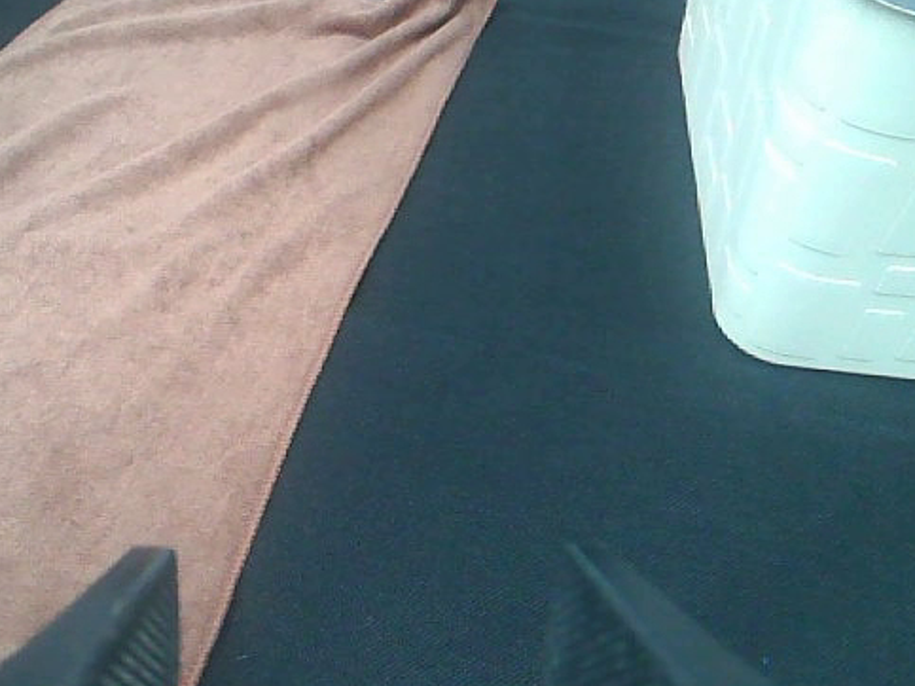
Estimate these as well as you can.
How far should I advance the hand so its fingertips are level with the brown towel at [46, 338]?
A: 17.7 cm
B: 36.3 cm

B

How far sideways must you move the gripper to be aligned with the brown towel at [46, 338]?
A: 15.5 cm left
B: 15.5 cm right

A

